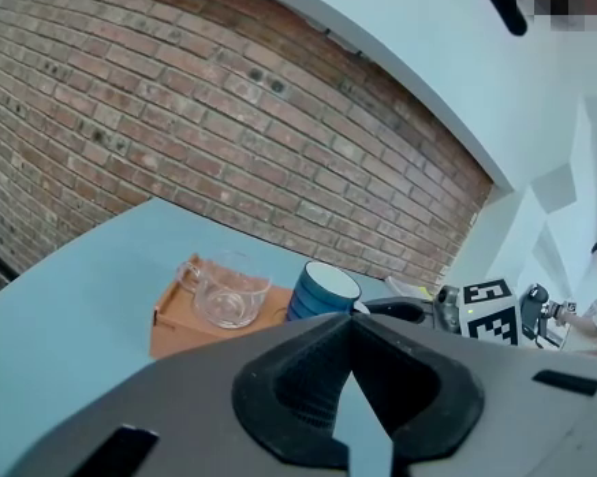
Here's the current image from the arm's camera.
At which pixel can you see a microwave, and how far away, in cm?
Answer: No microwave in view.
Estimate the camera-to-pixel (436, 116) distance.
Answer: 57.6 cm.
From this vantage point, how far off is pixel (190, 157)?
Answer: 55.0 cm.
